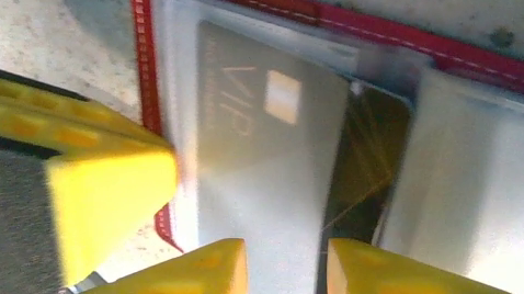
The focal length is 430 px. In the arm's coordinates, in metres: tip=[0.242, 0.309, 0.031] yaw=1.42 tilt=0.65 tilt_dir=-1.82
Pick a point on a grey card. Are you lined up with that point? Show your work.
Grey card: pixel (257, 151)
Where the gripper would land if it went straight down: (311, 236)
Error right in the picture ≈ -0.016 m
Error up in the picture ≈ 0.017 m
Picture right, in the arm's axes = (cos(yaw), sin(yaw)) = (cos(1.42), sin(1.42)) = (0.150, 0.989)
Picture up, in the arm's axes = (-sin(yaw), cos(yaw)) = (-0.989, 0.150)
Move = error right × picture right + error up × picture up = -0.016 × (0.150, 0.989) + 0.017 × (-0.989, 0.150) = (-0.019, -0.013) m
Goal = tip + move = (0.242, 0.309) + (-0.019, -0.013) = (0.223, 0.296) m
Distance to move = √((-0.019)² + (-0.013)²) = 0.023 m
Lined up (within 0.02 m)? 0.023 ≥ 0.02, so no
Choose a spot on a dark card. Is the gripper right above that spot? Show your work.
Dark card: pixel (372, 162)
Where the gripper would land if it went straight down: (311, 236)
Error right in the picture ≈ 0.014 m
Error up in the picture ≈ 0.024 m
Picture right, in the arm's axes = (cos(yaw), sin(yaw)) = (cos(1.42), sin(1.42)) = (0.150, 0.989)
Picture up, in the arm's axes = (-sin(yaw), cos(yaw)) = (-0.989, 0.150)
Move = error right × picture right + error up × picture up = 0.014 × (0.150, 0.989) + 0.024 × (-0.989, 0.150) = (-0.022, 0.017) m
Goal = tip + move = (0.242, 0.309) + (-0.022, 0.017) = (0.220, 0.326) m
Distance to move = √((-0.022)² + 0.017²) = 0.028 m
Lined up (within 0.02 m)? 0.028 ≥ 0.02, so no
